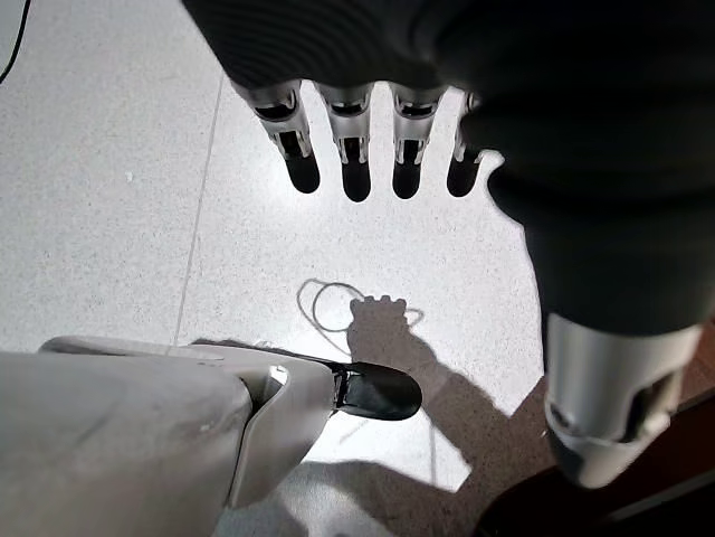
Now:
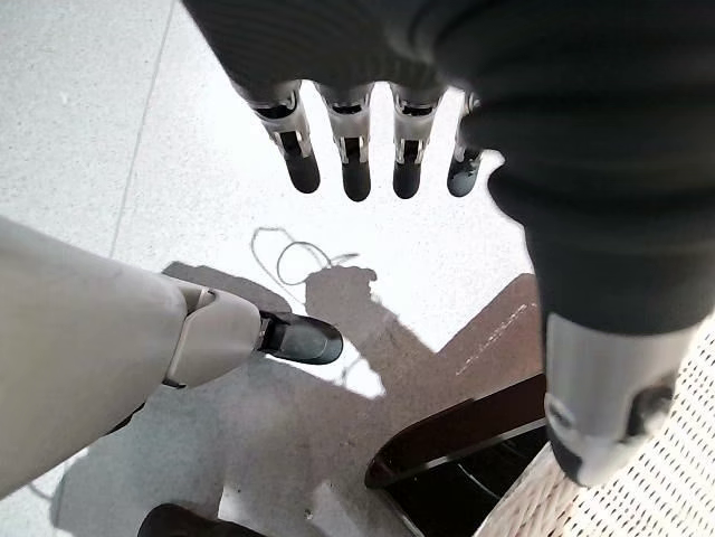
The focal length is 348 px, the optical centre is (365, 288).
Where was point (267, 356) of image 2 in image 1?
[344, 416]
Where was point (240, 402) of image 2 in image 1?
[318, 468]
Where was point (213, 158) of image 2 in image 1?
[270, 213]
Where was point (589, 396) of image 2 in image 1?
on the gripper
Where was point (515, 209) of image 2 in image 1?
on the gripper
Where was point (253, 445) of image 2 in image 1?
[336, 519]
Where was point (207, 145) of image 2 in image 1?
[263, 202]
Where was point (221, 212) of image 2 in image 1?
[282, 264]
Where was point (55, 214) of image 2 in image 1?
[125, 286]
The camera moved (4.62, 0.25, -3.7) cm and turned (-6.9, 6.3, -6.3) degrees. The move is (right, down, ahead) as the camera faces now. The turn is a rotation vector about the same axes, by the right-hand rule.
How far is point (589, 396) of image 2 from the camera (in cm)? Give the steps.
In image 1: it moves with the camera, so can't triangulate
Estimated depth ≈ 8.0 cm
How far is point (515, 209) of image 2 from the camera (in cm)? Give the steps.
In image 1: it moves with the camera, so can't triangulate
Estimated depth ≈ 6.6 cm
